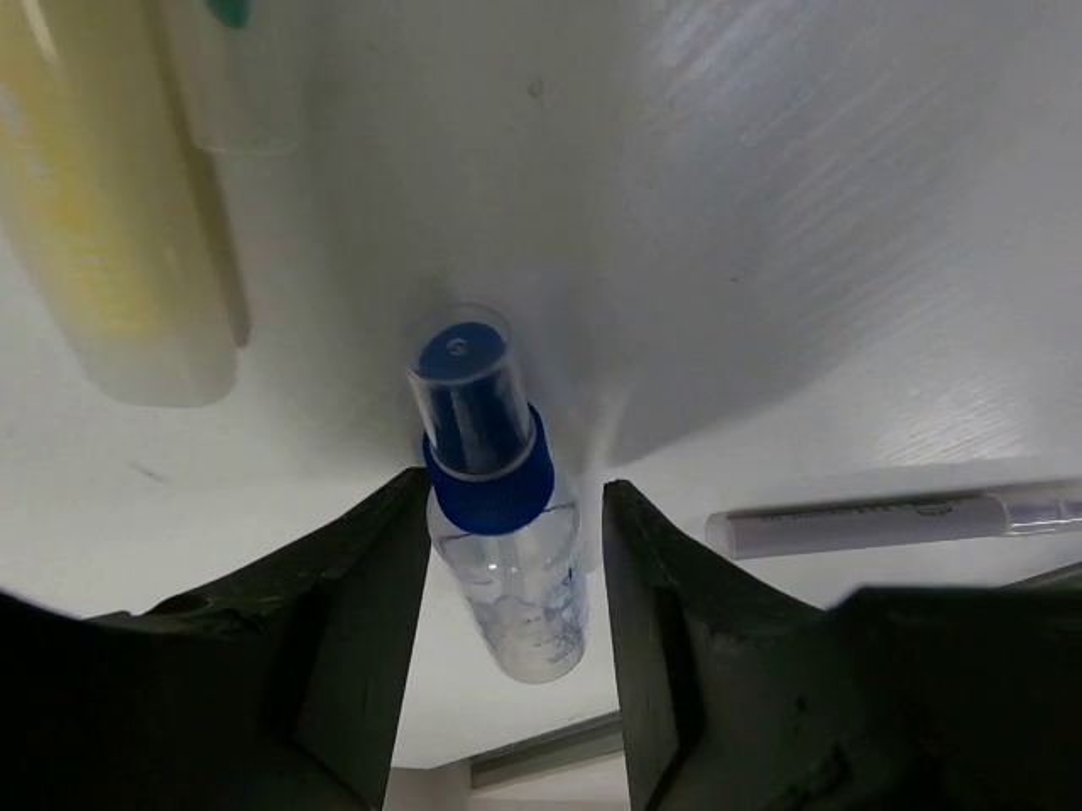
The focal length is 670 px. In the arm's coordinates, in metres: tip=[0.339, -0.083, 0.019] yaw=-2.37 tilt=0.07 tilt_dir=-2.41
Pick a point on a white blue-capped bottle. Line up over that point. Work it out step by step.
White blue-capped bottle: at (502, 539)
Spot straight below the gripper: (514, 485)
Gap right in the picture ≈ -0.002 m
Gap up in the picture ≈ 0.008 m (measured parallel to the ground, though from here the point appears below the landing spot)
Picture right, in the arm's axes = (cos(yaw), sin(yaw)) = (cos(-2.37), sin(-2.37)) = (-0.717, -0.697)
Picture up, in the arm's axes = (-sin(yaw), cos(yaw)) = (0.697, -0.717)
Move = gap right · picture right + gap up · picture up = -0.002 · (-0.717, -0.697) + 0.008 · (0.697, -0.717) = (0.007, -0.004) m
Target = tip + move = (0.339, -0.083) + (0.007, -0.004) = (0.346, -0.087) m
Distance to move = √(0.007² + (-0.004)²) = 0.008 m
Lined up to begin with (within 0.02 m)? 0.008 < 0.02, so yes
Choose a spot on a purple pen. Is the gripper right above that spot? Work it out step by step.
Purple pen: at (895, 522)
Spot straight below the gripper: (514, 485)
Gap right in the picture ≈ 0.105 m
Gap up in the picture ≈ -0.037 m
Picture right, in the arm's axes = (cos(yaw), sin(yaw)) = (cos(-2.37), sin(-2.37)) = (-0.717, -0.697)
Picture up, in the arm's axes = (-sin(yaw), cos(yaw)) = (0.697, -0.717)
Move = gap right · picture right + gap up · picture up = 0.105 · (-0.717, -0.697) + (-0.037) · (0.697, -0.717) = (-0.101, -0.047) m
Target = tip + move = (0.339, -0.083) + (-0.101, -0.047) = (0.238, -0.130) m
Distance to move = √((-0.101)² + (-0.047)²) = 0.111 m
Lined up (within 0.02 m)? 0.111 ≥ 0.02, so no
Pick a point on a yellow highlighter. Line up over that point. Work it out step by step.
Yellow highlighter: at (115, 220)
Spot straight below the gripper: (514, 485)
Gap right in the picture ≈ -0.048 m
Gap up in the picture ≈ 0.076 m
Picture right, in the arm's axes = (cos(yaw), sin(yaw)) = (cos(-2.37), sin(-2.37)) = (-0.717, -0.697)
Picture up, in the arm's axes = (-sin(yaw), cos(yaw)) = (0.697, -0.717)
Move = gap right · picture right + gap up · picture up = -0.048 · (-0.717, -0.697) + 0.076 · (0.697, -0.717) = (0.087, -0.021) m
Target = tip + move = (0.339, -0.083) + (0.087, -0.021) = (0.426, -0.104) m
Distance to move = √(0.087² + (-0.021)²) = 0.089 m
Lined up to begin with (within 0.02 m)? 0.089 ≥ 0.02, so no
